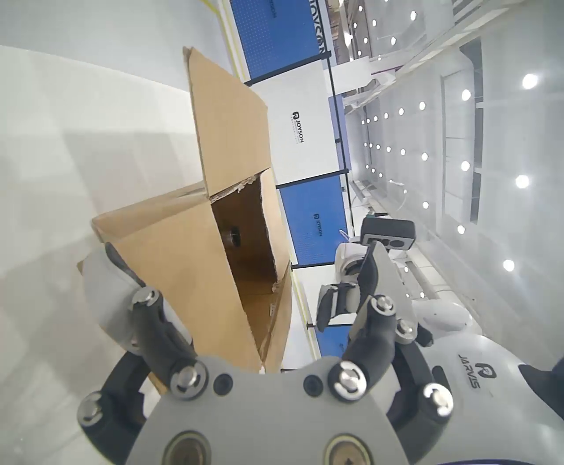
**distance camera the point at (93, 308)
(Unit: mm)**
79

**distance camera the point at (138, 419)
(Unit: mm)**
69

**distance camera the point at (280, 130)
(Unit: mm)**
2769

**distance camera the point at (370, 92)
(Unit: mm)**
5749

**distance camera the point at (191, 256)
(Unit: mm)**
173

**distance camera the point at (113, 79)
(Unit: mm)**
287

